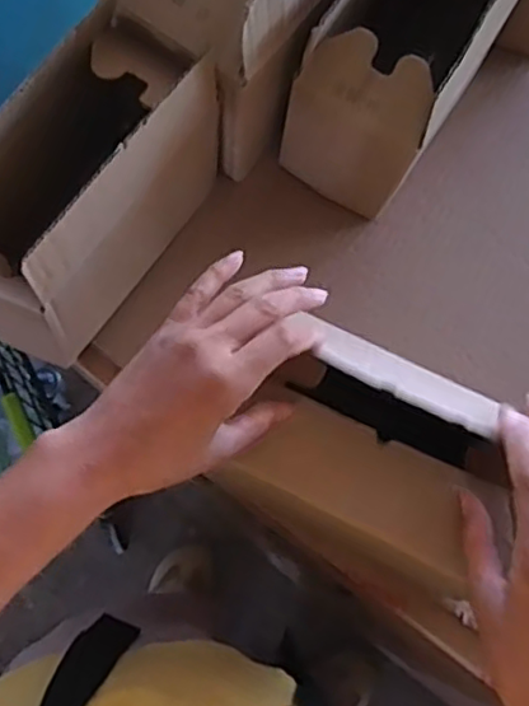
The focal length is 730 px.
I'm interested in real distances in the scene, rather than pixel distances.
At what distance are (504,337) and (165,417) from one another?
0.331m

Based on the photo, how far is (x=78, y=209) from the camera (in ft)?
1.285

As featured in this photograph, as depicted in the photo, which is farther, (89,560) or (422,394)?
(89,560)

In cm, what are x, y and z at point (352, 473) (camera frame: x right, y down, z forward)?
(5.0, 6.7, 43.2)

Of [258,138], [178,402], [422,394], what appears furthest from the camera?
[258,138]

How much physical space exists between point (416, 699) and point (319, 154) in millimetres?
874

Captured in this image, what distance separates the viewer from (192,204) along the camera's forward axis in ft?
1.877

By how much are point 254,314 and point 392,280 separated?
0.243 meters

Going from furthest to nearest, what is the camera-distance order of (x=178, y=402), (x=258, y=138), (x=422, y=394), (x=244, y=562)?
(x=244, y=562) → (x=258, y=138) → (x=422, y=394) → (x=178, y=402)

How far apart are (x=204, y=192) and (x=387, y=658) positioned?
0.837 meters

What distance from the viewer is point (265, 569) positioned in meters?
1.185

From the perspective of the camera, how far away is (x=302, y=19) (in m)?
0.452

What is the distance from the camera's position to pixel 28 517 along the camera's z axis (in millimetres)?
353

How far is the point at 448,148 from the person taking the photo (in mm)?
603

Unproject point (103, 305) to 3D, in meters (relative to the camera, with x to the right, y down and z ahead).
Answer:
(-0.120, -0.035, 0.538)

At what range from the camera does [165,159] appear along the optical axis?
0.457 meters

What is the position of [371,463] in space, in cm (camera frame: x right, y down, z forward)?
(6.0, 6.1, 43.0)

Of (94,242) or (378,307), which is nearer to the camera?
(94,242)

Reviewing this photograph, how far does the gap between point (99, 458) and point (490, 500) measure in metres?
0.212

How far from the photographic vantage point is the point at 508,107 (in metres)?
0.607

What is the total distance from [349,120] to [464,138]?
0.531 feet

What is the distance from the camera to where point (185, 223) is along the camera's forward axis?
0.583m

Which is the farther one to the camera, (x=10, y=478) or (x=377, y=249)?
(x=377, y=249)
